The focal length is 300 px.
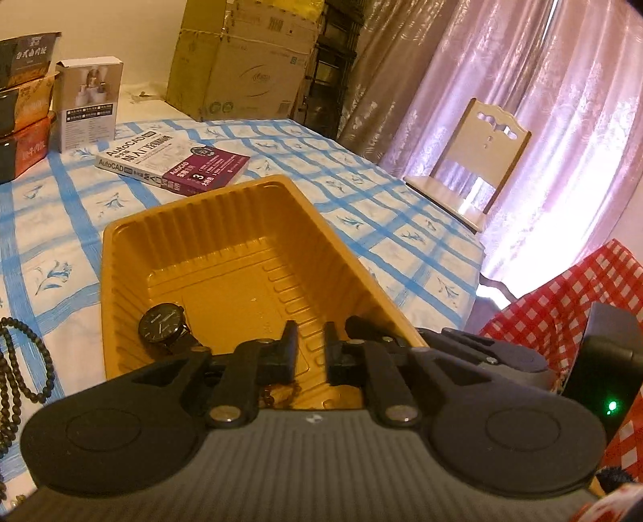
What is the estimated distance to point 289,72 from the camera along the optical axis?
0.896 metres

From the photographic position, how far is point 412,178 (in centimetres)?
126.9

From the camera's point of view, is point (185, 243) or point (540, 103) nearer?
point (185, 243)

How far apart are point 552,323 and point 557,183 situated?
3.285 feet

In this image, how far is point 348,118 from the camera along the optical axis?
1816mm

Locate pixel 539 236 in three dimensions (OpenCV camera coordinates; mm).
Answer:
(1262, -100, 1320)

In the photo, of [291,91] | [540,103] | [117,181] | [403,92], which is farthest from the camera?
[403,92]

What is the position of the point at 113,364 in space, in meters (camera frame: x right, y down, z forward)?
(-0.138, 0.076, 0.162)

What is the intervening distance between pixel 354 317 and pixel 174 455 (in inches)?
8.02

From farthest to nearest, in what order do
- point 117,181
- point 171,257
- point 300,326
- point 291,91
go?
1. point 291,91
2. point 117,181
3. point 171,257
4. point 300,326

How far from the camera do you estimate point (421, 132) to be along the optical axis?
153.1 cm

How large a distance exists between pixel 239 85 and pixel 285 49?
0.204 metres

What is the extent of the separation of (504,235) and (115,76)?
180.8cm

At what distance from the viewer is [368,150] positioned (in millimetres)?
1826

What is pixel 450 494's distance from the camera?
0.113 ft

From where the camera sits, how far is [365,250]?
495 mm

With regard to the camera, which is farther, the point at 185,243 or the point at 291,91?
the point at 291,91

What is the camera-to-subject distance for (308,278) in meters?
0.296

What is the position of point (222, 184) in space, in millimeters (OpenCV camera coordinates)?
(-151, -117, 469)

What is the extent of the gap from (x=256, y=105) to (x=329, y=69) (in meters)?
0.952

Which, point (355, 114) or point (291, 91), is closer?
point (291, 91)

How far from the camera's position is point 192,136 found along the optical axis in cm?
64.5

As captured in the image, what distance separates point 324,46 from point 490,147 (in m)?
1.045
